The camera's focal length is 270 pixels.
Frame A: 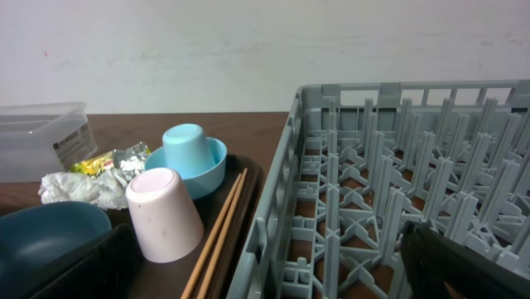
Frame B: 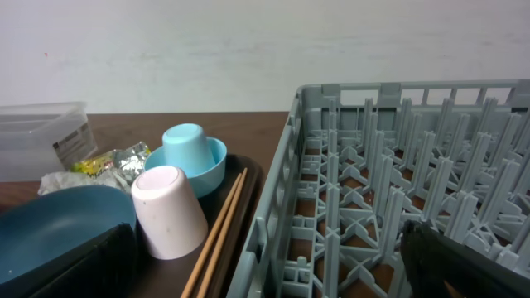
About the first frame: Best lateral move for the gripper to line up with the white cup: left.
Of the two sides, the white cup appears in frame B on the left.
